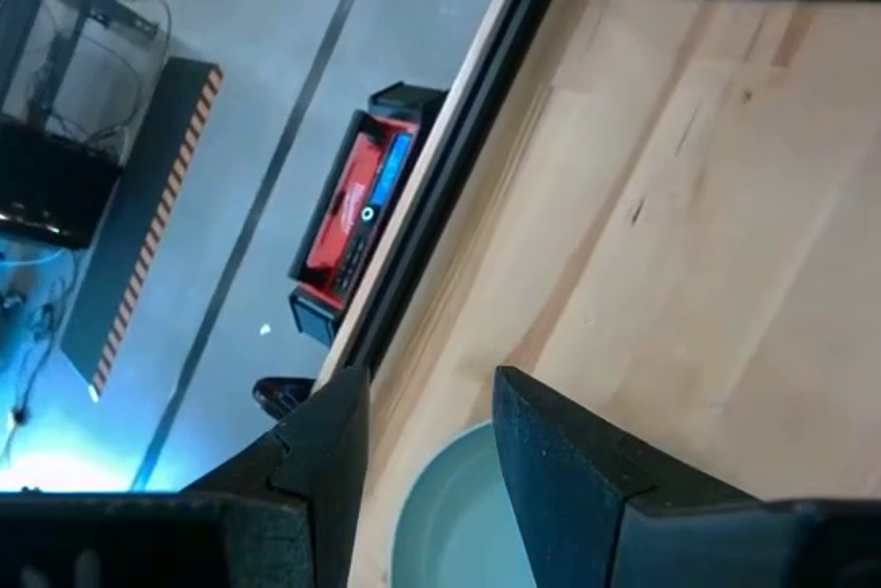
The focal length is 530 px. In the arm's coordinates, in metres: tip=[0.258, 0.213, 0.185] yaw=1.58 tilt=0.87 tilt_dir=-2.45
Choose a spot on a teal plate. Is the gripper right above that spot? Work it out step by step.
Teal plate: pixel (452, 515)
Spot straight below the gripper: (649, 424)
Error right in the picture ≈ -0.111 m
Error up in the picture ≈ -0.047 m
Picture right, in the arm's axes = (cos(yaw), sin(yaw)) = (cos(1.58), sin(1.58)) = (-0.009, 1.000)
Picture up, in the arm's axes = (-sin(yaw), cos(yaw)) = (-1.000, -0.009)
Move = error right × picture right + error up × picture up = -0.111 × (-0.009, 1.000) + (-0.047) × (-1.000, -0.009) = (0.048, -0.111) m
Target = tip + move = (0.258, 0.213) + (0.048, -0.111) = (0.306, 0.102) m
Distance to move = √(0.048² + (-0.111)²) = 0.121 m
Lined up (within 0.02 m)? 0.121 ≥ 0.02, so no
